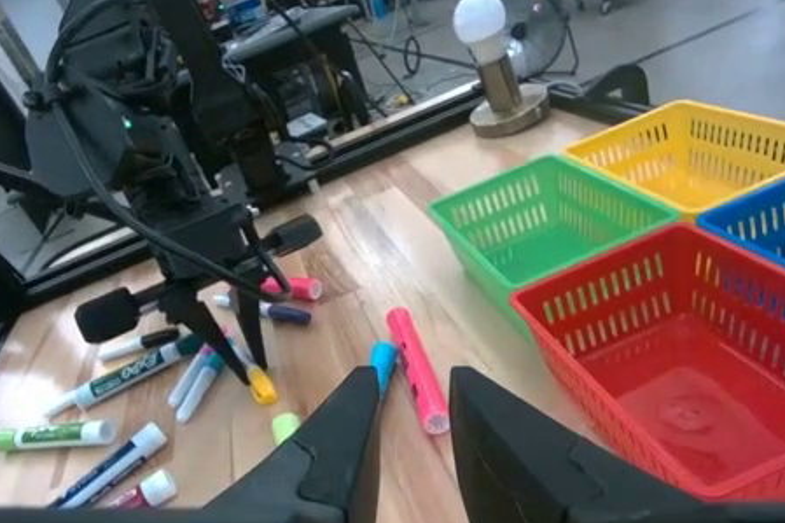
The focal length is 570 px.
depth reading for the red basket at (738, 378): 0.29 m
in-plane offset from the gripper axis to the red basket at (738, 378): 0.18 m to the right, then 0.09 m down
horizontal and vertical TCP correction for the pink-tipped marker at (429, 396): 0.03 m to the right, then 0.12 m down
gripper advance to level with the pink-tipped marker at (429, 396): 0.19 m
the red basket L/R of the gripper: right
